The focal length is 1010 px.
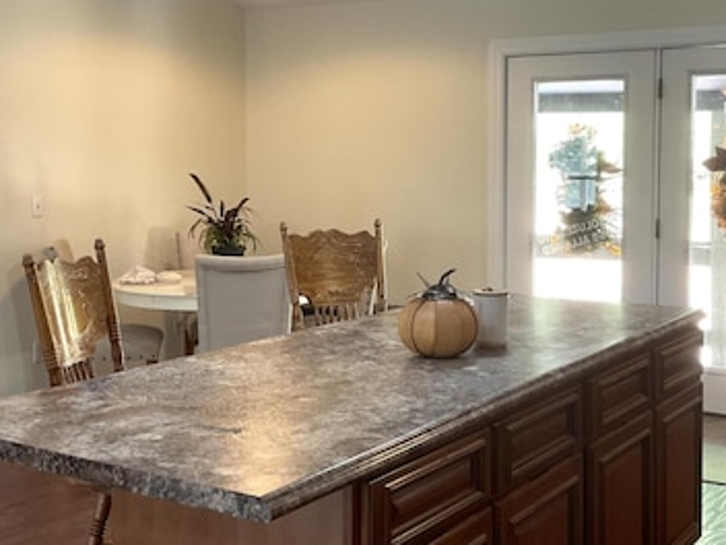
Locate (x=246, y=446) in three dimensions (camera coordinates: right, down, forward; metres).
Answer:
(-0.20, 0.30, 1.79)

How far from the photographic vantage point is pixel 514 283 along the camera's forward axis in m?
5.74

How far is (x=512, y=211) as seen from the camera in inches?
225

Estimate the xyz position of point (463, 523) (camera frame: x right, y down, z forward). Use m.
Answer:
(0.20, 0.49, 2.01)

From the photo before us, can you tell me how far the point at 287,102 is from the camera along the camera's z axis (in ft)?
21.2

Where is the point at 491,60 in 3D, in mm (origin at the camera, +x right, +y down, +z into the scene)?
(732, -1201, 5671)

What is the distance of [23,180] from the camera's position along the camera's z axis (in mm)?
5167

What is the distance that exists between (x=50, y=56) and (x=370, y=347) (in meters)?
3.29

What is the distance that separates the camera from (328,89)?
6.27m

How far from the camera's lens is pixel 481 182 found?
5.80 m

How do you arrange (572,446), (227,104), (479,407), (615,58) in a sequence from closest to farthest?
(479,407) < (572,446) < (615,58) < (227,104)

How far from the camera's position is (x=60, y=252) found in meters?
5.34

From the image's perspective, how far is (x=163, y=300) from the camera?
4.80m

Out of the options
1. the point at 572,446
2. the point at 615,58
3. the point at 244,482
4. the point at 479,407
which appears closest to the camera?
the point at 244,482

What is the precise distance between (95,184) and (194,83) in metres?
1.02

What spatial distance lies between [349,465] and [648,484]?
4.81ft

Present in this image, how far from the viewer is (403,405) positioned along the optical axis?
206 cm

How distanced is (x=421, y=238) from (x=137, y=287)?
1766 millimetres

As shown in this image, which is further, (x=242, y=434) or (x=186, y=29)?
(x=186, y=29)

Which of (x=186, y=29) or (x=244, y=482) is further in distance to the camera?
(x=186, y=29)

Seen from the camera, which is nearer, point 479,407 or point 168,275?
point 479,407

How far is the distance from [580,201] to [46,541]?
3.27 m

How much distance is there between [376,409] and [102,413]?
538 millimetres
